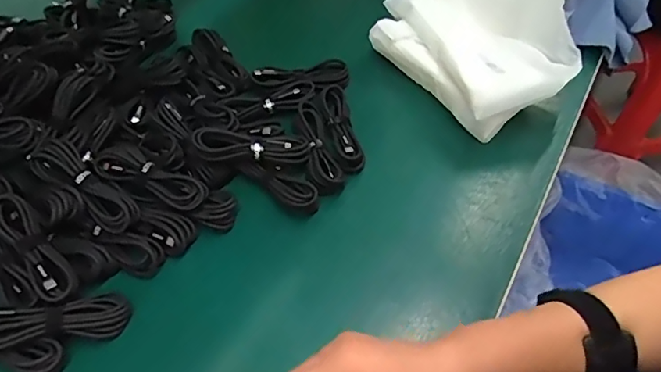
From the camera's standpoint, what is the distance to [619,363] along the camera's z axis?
1.054ft

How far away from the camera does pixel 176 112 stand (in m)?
0.511

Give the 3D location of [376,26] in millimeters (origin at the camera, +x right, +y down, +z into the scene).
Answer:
(54, -186, 579)

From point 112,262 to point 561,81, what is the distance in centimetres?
45.2

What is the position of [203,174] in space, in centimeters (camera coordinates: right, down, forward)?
(-12.4, -1.1, 48.5)

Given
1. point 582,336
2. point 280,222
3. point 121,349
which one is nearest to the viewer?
point 582,336

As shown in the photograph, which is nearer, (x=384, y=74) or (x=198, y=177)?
(x=198, y=177)

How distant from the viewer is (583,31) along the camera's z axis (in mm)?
623

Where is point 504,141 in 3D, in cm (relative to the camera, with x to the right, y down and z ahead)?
(19.0, -4.8, 54.2)

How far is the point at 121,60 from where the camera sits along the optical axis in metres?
0.577

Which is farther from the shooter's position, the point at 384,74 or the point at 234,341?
the point at 384,74

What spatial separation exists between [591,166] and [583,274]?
0.317 meters

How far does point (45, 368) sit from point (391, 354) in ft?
0.870

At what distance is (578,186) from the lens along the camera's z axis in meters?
1.137

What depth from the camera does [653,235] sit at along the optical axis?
1132 millimetres

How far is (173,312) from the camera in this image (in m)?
0.421

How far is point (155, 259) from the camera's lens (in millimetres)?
433

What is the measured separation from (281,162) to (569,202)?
0.910 metres

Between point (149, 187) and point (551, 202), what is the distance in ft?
3.127

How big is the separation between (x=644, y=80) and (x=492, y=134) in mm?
990

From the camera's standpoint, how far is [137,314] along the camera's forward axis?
418 mm

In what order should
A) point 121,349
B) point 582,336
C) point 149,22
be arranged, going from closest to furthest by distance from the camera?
1. point 582,336
2. point 121,349
3. point 149,22
